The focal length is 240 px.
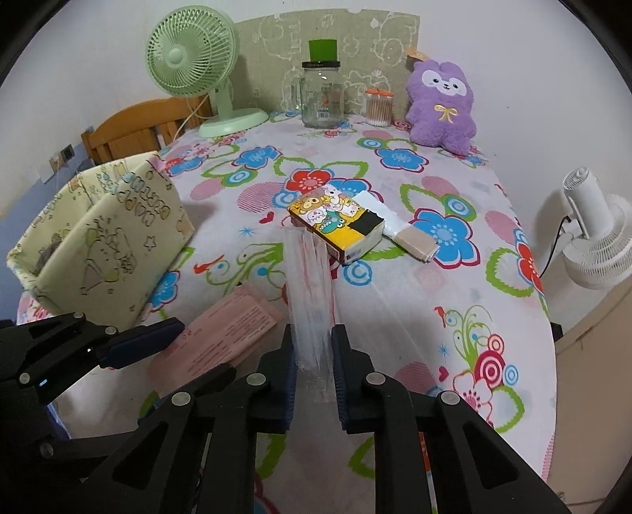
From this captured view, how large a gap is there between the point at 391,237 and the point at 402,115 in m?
0.43

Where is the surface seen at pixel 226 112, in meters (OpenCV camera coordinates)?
(-0.203, -0.366, 0.450)

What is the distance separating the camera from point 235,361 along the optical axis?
121 millimetres

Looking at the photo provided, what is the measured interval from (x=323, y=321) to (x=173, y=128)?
2.754 ft

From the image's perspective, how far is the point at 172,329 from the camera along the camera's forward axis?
123mm

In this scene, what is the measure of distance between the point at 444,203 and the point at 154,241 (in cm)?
30.2

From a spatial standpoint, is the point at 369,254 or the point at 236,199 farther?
the point at 236,199

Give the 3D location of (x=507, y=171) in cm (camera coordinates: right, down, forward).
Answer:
(49.1, -25.2, 43.3)

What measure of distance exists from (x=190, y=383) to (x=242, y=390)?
0.131 feet

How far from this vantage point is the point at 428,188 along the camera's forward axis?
26.7cm

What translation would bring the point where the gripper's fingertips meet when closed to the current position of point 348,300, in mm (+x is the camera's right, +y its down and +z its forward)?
(24, -15, 45)

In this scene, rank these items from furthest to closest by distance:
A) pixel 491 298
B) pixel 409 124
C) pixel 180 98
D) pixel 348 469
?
pixel 180 98
pixel 409 124
pixel 491 298
pixel 348 469

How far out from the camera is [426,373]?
5.34 inches

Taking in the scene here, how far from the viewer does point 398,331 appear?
156 mm

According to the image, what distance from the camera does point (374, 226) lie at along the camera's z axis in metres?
0.19

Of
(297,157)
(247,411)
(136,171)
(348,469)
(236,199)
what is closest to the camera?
(247,411)

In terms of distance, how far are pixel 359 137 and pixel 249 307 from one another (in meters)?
0.37

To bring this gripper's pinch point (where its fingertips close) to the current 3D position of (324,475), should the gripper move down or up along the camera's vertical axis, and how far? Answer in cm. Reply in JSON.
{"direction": "down", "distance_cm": 7.8}

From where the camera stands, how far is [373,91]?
14.05 inches

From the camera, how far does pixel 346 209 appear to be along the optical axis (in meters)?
0.20

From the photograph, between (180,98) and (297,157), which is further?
(180,98)

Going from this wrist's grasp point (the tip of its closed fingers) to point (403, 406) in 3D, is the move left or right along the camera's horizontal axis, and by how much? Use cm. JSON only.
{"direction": "right", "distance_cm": 2.7}

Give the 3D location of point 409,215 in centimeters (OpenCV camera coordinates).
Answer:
(9.8, -5.7, 23.3)

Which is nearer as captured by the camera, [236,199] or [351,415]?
[351,415]

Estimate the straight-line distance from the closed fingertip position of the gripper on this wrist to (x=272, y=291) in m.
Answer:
0.07

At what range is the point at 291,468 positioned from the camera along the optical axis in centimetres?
10.4

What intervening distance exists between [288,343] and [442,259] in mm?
160
